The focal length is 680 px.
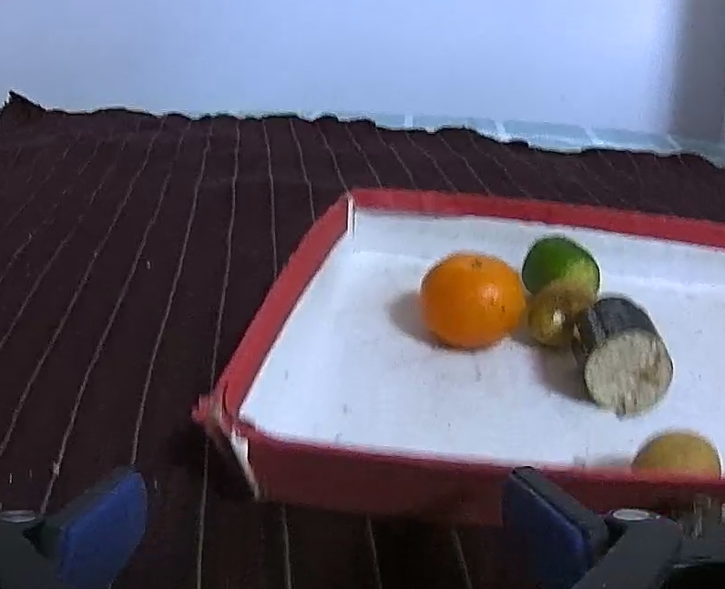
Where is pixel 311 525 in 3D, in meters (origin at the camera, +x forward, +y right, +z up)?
(0.188, -0.014, -0.067)

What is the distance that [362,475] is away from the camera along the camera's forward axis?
0.576 feet

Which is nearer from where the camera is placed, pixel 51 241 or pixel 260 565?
pixel 260 565

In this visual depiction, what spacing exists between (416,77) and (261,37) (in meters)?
0.218

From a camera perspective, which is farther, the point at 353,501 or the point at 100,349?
the point at 100,349

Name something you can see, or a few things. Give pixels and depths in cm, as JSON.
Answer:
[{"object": "dark striped table", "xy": [15, 292], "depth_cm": 30.8}, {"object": "dark cut stub", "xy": [625, 353], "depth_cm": 22.9}, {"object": "green lime", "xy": [558, 267], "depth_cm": 28.7}, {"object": "small yellowish fruit", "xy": [556, 317], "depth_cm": 26.3}, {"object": "red tray", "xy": [279, 292], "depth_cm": 25.0}, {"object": "tan round fruit", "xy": [677, 456], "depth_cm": 17.8}]

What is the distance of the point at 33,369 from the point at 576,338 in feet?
0.705

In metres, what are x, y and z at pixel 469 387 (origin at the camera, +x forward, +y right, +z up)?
(0.250, 0.040, -0.034)

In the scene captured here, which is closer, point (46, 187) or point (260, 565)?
point (260, 565)

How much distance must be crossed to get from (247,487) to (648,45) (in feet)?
2.676

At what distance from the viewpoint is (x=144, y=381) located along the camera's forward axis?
9.76 inches

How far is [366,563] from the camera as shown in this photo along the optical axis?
17.7 centimetres

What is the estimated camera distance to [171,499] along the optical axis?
0.637 ft

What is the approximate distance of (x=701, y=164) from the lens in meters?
0.523

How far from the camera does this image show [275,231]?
0.381 meters

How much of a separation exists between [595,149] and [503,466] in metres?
0.427

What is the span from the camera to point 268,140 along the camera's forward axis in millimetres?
542

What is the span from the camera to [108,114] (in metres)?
0.645
